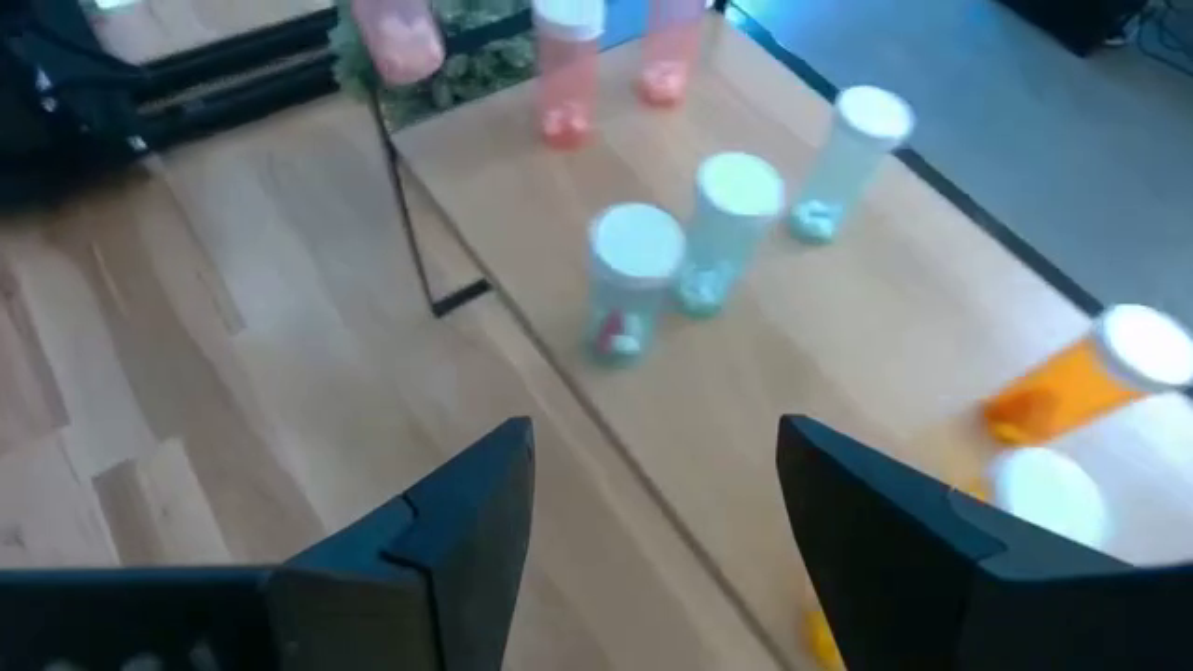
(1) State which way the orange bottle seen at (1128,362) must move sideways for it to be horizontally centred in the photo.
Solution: Left
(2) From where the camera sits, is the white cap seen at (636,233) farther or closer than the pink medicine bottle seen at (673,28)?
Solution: Closer
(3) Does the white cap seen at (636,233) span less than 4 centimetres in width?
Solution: Yes
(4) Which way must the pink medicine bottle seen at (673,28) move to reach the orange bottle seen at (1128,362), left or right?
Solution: Right
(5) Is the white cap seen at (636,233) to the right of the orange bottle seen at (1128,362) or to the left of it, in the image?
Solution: Left
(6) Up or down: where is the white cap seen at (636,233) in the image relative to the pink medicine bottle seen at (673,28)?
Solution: Down
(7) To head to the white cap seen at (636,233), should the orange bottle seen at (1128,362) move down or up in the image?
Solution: Up
